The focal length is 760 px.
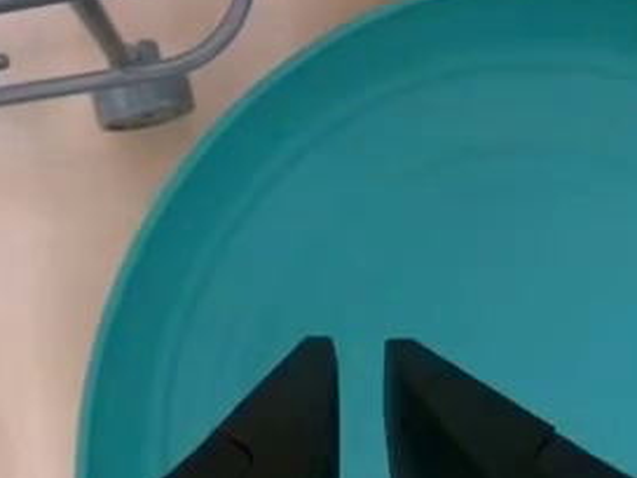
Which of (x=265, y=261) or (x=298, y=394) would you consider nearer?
(x=298, y=394)

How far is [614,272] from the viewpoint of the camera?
22.1cm

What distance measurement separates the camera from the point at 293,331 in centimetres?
20.0

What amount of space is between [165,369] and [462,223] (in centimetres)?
8.9

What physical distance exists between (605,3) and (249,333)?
12.7cm

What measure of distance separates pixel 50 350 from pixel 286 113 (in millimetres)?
101

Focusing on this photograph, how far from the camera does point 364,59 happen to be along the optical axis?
7.55 inches

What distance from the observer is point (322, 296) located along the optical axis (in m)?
0.203

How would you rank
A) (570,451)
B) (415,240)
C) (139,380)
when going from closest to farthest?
1. (570,451)
2. (139,380)
3. (415,240)

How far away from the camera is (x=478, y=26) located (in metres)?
0.198

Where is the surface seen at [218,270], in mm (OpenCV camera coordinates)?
(-25, 8, 190)

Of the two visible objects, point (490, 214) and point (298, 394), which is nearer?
point (298, 394)

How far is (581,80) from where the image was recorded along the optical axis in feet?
0.691

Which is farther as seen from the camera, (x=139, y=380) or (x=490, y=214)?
(x=490, y=214)

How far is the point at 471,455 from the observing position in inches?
2.79

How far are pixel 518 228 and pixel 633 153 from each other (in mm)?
40

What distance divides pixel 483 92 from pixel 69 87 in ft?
0.382

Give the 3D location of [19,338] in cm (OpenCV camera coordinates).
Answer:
(-8.8, 2.9, 22.1)

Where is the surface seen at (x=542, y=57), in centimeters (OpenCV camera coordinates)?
(6.0, -4.9, 20.6)

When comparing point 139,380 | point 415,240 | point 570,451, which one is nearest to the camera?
point 570,451

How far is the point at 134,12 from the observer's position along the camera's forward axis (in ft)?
0.743

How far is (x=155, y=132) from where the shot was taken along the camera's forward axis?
0.228m

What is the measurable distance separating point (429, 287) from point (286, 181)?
0.167ft
